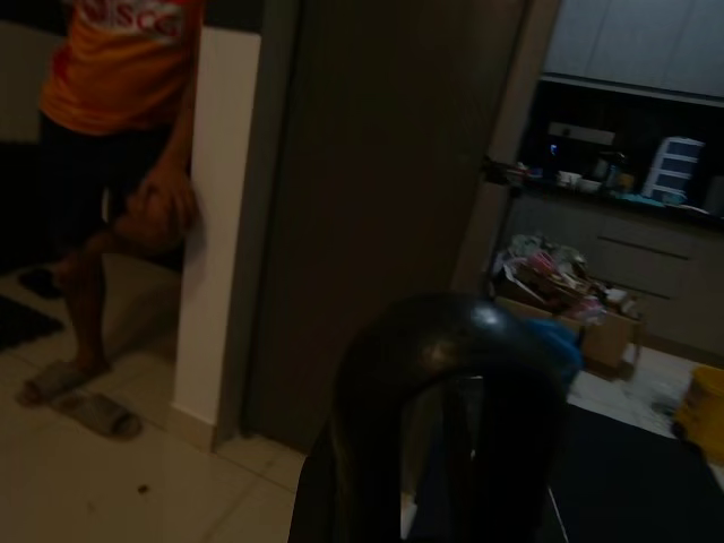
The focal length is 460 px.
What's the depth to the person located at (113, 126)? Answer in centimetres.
114.3 centimetres
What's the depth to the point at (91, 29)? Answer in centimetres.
107.0 centimetres
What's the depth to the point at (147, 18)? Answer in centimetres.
103.3 centimetres
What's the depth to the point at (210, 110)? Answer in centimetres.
101.0 centimetres
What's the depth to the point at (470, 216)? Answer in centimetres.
100.6 centimetres
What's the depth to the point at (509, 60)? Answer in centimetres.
93.9 centimetres
